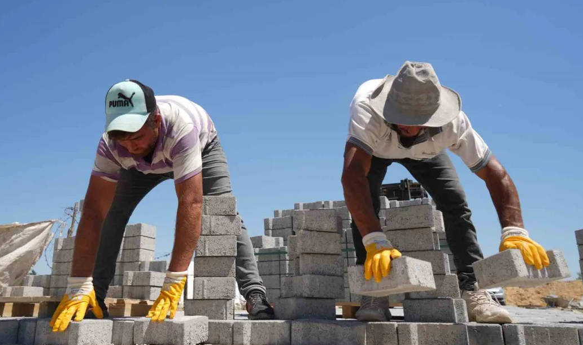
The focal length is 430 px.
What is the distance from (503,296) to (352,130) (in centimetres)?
1196

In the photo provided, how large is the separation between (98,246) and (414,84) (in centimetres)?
301

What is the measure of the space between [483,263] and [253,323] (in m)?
1.82

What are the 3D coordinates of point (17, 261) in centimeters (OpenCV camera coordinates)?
(-656, 213, 1044)

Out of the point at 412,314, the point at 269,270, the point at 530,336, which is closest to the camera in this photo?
the point at 530,336

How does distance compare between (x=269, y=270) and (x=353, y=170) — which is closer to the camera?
(x=353, y=170)

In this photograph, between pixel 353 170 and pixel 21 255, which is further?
pixel 21 255

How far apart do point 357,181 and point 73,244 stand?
7733 millimetres

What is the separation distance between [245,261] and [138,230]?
5.91m

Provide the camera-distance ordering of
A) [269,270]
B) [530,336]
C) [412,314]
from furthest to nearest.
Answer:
[269,270] → [412,314] → [530,336]

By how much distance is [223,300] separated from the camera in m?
4.00

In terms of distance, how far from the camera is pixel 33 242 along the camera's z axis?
10.7 metres

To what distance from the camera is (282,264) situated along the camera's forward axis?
33.4 ft

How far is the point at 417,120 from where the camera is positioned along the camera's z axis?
322 centimetres

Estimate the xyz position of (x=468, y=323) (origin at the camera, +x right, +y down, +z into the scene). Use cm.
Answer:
(143, 122, 348)

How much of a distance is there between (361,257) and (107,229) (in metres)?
2.42

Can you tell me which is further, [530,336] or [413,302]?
[413,302]

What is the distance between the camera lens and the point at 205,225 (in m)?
4.10

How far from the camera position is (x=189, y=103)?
4.12 metres

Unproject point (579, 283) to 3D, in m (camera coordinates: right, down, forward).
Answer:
(18.40, 7.05, 27.33)

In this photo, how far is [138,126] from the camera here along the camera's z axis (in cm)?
320

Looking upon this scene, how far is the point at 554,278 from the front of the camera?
2.92 meters

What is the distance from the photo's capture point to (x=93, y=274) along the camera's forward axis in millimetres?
4101
